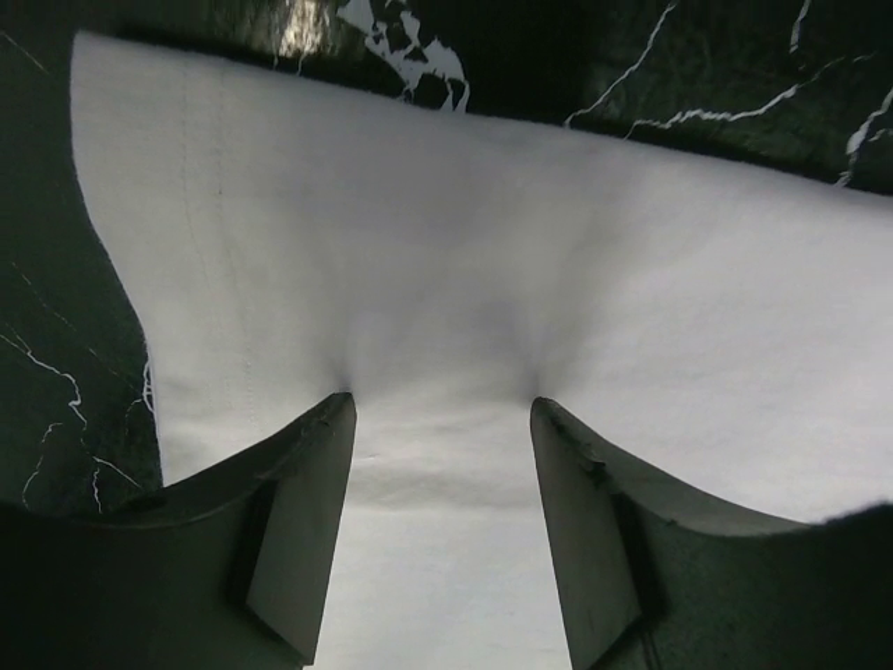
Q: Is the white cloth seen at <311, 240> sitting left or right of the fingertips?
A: Left
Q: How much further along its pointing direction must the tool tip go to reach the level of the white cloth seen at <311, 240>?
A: 1.9 cm
